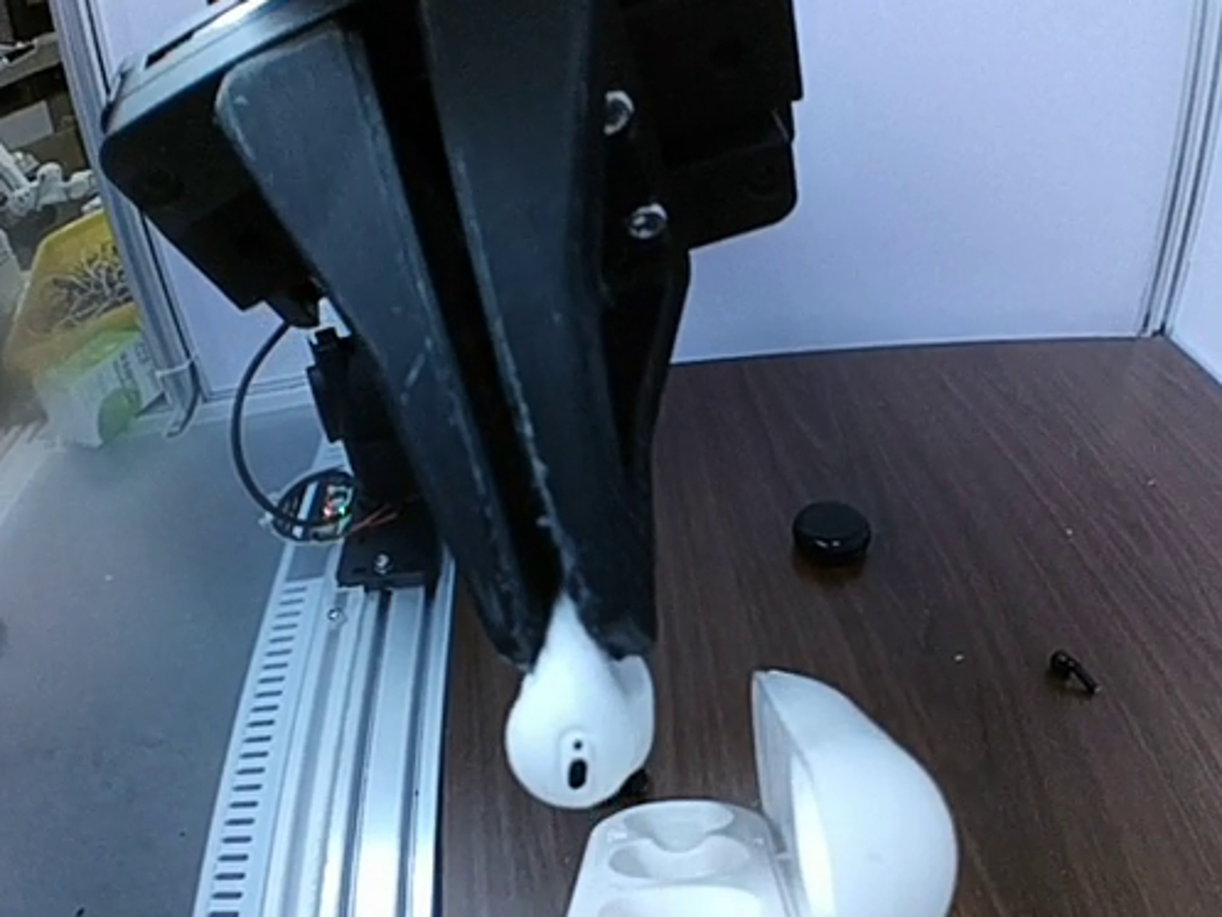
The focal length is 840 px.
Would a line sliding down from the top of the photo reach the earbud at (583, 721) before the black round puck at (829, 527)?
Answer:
no
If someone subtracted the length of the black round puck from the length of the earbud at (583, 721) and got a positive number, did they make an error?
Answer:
yes
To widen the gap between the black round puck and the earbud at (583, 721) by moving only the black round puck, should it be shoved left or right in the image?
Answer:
right
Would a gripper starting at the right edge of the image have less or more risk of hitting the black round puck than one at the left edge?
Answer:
more
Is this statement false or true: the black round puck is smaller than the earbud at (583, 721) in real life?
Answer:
false
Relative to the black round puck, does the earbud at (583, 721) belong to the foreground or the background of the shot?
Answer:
the foreground
